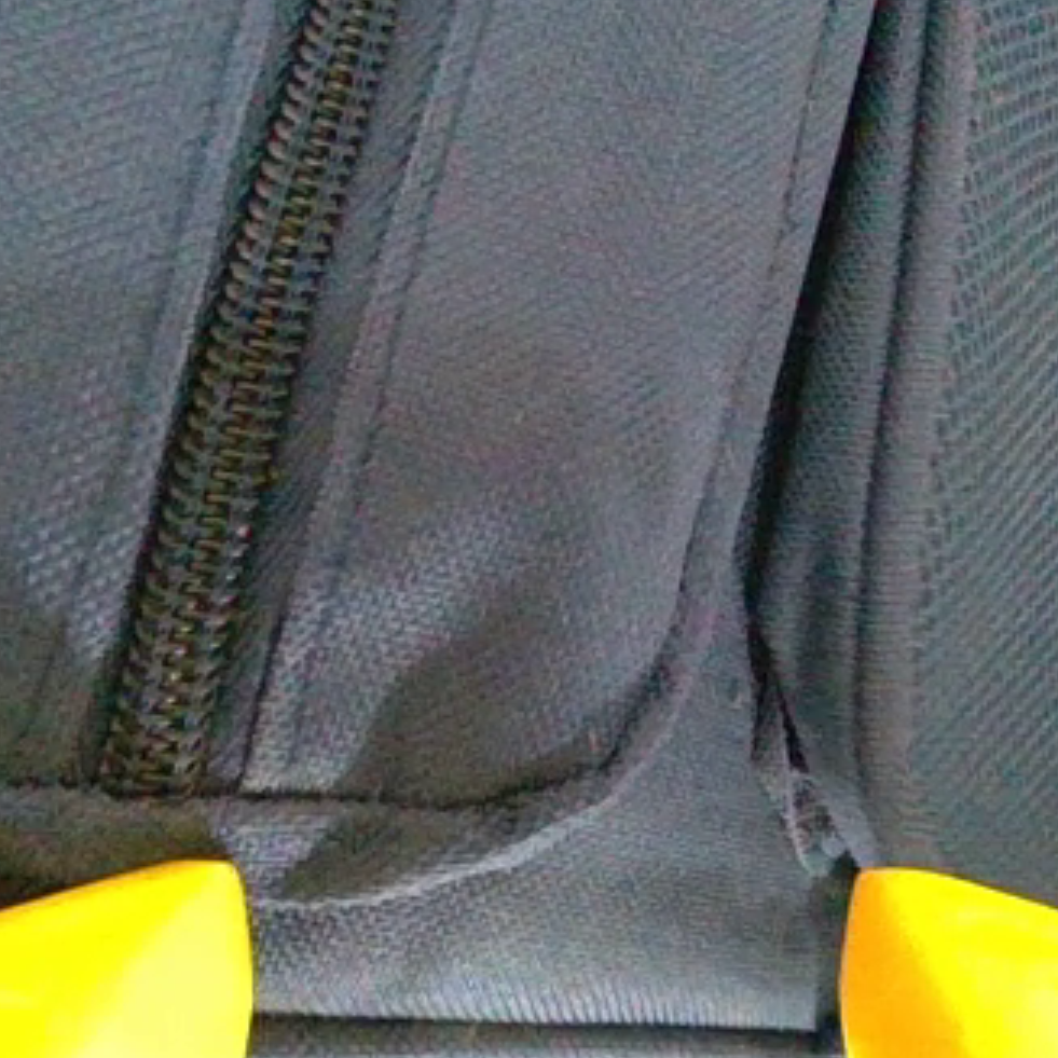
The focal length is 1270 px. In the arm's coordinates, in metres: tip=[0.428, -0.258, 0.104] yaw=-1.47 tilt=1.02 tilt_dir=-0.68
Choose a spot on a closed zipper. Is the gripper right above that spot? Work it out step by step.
Closed zipper: at (266, 315)
Spot straight below the gripper: (448, 916)
Error right in the picture ≈ -0.021 m
Error up in the picture ≈ 0.044 m
Picture right, in the arm's axes = (cos(yaw), sin(yaw)) = (cos(-1.47), sin(-1.47)) = (0.101, -0.995)
Picture up, in the arm's axes = (-sin(yaw), cos(yaw)) = (0.995, 0.101)
Move = error right × picture right + error up × picture up = -0.021 × (0.101, -0.995) + 0.044 × (0.995, 0.101) = (0.042, 0.025) m
Target = tip + move = (0.428, -0.258) + (0.042, 0.025) = (0.470, -0.233) m
Distance to move = √(0.042² + 0.025²) = 0.049 m
Lined up (within 0.02 m)? 0.049 ≥ 0.02, so no
